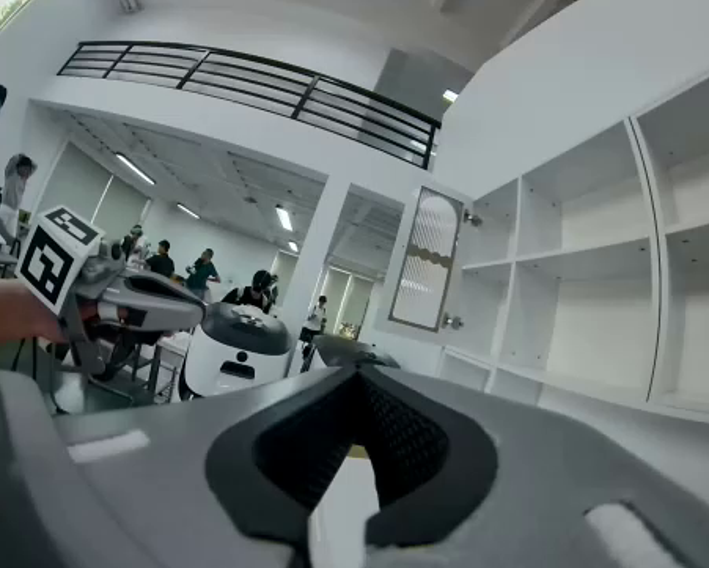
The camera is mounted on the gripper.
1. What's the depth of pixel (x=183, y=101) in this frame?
Approx. 1661 mm.
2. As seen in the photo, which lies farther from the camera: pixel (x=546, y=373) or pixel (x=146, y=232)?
Pixel (x=146, y=232).
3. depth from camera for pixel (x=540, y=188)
Approx. 666 mm.
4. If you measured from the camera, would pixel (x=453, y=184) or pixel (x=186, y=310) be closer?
Pixel (x=186, y=310).
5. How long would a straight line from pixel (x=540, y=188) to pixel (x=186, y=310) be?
Approx. 1006 mm.
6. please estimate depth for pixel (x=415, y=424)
Approx. 75 mm.
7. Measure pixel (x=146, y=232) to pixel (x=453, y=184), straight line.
Approx. 6325 mm.
